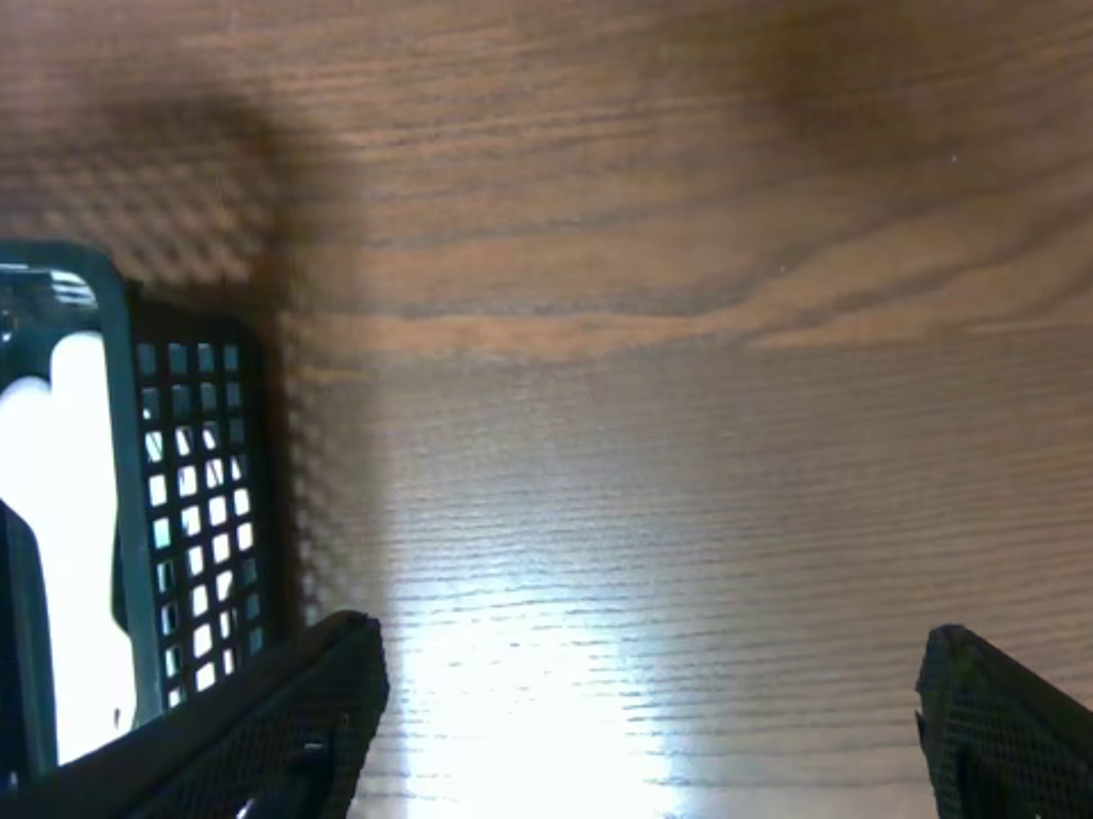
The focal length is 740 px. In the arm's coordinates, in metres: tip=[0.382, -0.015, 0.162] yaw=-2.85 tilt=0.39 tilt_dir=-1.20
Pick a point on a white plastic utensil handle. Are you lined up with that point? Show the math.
White plastic utensil handle: pixel (48, 424)
Where the gripper would land: (666, 487)
Error right in the picture ≈ -0.221 m
Error up in the picture ≈ 0.022 m
Picture right, in the arm's axes = (cos(yaw), sin(yaw)) = (cos(-2.85), sin(-2.85)) = (-0.958, -0.287)
Picture up, in the arm's axes = (-sin(yaw), cos(yaw)) = (0.287, -0.958)
Move = error right × picture right + error up × picture up = -0.221 × (-0.958, -0.287) + 0.022 × (0.287, -0.958) = (0.218, 0.042) m
New position = tip + move = (0.382, -0.015) + (0.218, 0.042) = (0.600, 0.027) m
Length of the move = √(0.218² + 0.042²) = 0.222 m
Lined up (within 0.02 m)? 0.222 ≥ 0.02, so no
